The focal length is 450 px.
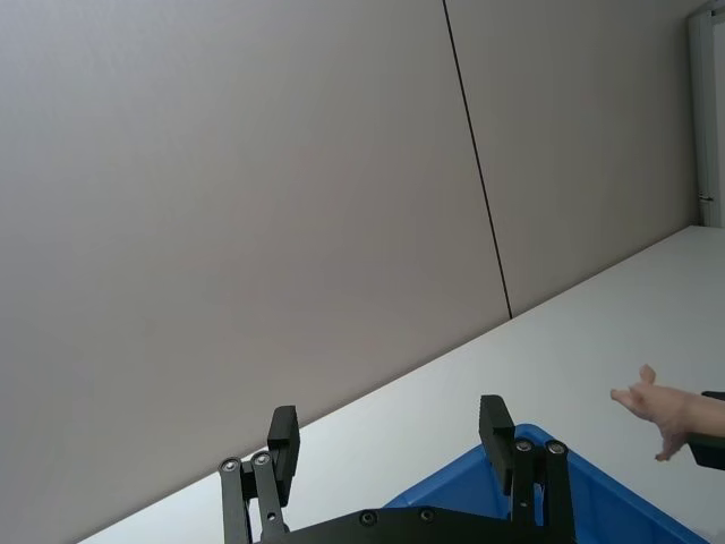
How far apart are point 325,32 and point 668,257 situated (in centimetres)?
63.2

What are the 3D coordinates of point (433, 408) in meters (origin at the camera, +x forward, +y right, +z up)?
(0.535, 0.083, -0.172)

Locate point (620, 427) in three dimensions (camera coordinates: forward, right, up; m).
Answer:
(0.436, 0.252, -0.160)

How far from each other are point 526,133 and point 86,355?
0.607m

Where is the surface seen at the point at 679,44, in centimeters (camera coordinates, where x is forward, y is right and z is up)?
(69.6, 49.6, 34.8)

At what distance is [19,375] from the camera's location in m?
0.429

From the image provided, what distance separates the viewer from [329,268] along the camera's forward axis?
0.546 meters

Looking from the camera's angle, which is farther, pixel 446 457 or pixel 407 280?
pixel 407 280

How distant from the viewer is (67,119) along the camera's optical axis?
16.51 inches

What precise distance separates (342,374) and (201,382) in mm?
174

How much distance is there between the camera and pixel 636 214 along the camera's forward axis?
73.8cm

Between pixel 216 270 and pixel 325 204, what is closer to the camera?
pixel 216 270

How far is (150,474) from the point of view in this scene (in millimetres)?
496

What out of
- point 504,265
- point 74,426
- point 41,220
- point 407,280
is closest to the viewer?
point 41,220

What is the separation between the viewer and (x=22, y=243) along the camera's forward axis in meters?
0.418

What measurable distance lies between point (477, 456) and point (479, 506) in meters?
0.039

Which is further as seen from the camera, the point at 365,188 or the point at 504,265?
the point at 504,265

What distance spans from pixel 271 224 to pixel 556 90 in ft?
1.466

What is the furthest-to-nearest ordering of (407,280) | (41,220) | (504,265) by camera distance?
(504,265) > (407,280) > (41,220)

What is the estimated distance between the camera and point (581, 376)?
520 millimetres

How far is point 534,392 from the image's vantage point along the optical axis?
0.516 m

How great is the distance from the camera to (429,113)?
56.6cm

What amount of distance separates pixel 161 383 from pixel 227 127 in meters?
0.287
